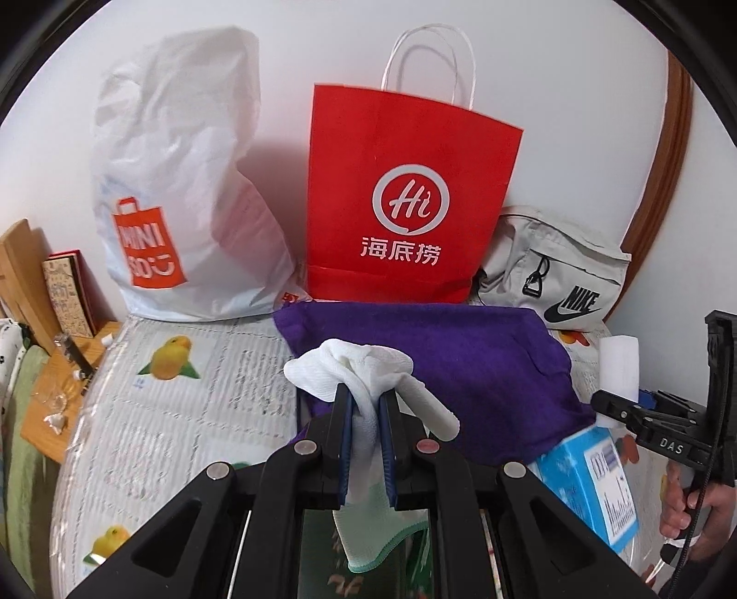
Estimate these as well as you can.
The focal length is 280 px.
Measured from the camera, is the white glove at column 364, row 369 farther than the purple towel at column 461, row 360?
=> No
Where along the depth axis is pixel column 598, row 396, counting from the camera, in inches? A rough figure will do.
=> Looks like 7 inches.
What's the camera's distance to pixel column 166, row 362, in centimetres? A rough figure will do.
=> 27 centimetres from the camera.
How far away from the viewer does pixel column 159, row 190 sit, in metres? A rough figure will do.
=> The camera is 0.18 metres from pixel column 159, row 190.
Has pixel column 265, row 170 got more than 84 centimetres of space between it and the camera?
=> No
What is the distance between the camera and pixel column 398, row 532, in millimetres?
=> Roughly 124 millimetres from the viewpoint.
